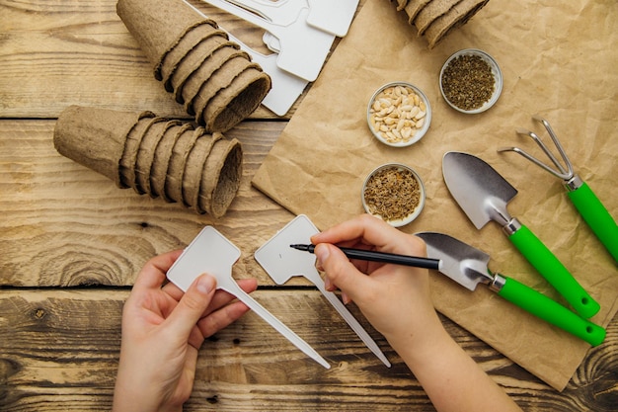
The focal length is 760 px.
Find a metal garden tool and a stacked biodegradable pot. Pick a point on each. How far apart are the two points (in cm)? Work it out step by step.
Metal garden tool: pixel (504, 286), depth ≈ 73.2 cm
Stacked biodegradable pot: pixel (154, 155), depth ≈ 68.1 cm
Gap across the image ≈ 35.1 cm
Depth gap = 73.2 − 68.1 = 5.1 cm
Distance = √(gap across the image² + depth gap²) = √(35.1² + 5.1²) = 35.5 cm
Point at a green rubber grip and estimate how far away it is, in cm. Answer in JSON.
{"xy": [551, 311], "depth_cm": 73.3}
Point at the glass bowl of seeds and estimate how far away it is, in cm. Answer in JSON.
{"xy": [399, 114], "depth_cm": 75.3}
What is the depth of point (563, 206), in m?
0.759
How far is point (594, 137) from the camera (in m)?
0.757
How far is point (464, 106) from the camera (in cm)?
75.2
